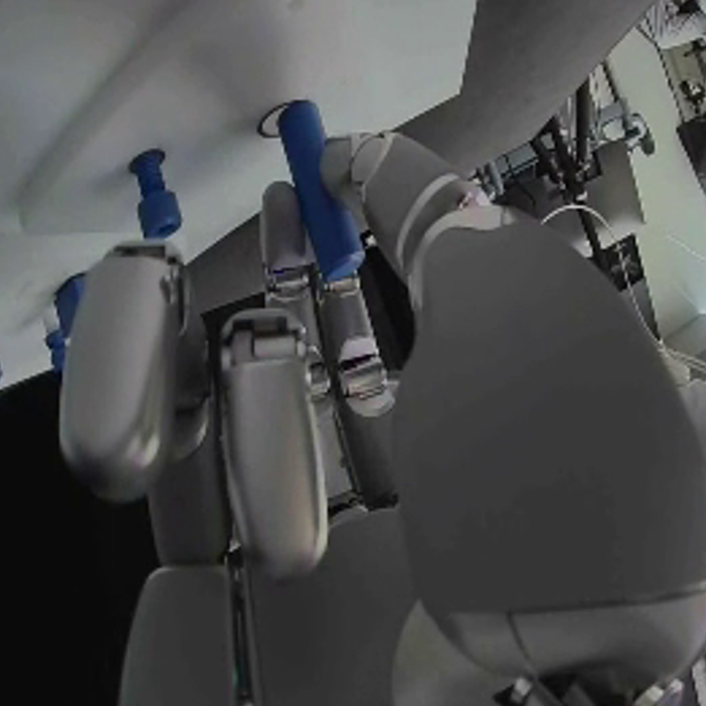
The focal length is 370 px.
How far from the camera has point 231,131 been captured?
0.376 ft

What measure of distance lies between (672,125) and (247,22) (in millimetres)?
3261

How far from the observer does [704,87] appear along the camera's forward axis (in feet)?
4.931

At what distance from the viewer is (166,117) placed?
8.9 centimetres

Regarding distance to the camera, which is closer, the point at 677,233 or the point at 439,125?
the point at 439,125

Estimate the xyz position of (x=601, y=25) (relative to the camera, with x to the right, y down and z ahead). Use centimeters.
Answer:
(16.8, -18.3, 16.9)

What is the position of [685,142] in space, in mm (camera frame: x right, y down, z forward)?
(2538, -1266, 1805)

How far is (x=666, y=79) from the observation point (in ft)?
5.621

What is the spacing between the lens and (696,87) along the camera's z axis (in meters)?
1.570

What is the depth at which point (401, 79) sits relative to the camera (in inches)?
5.82

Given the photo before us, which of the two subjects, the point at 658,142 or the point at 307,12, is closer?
the point at 307,12

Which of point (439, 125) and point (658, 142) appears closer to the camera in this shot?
point (439, 125)

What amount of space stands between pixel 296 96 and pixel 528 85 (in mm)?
242

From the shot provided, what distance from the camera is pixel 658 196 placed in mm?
2008

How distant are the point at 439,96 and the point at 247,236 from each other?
0.584ft

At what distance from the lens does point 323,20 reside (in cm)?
8.5

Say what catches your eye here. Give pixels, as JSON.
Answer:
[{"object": "slim blue pin", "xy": [317, 198]}]
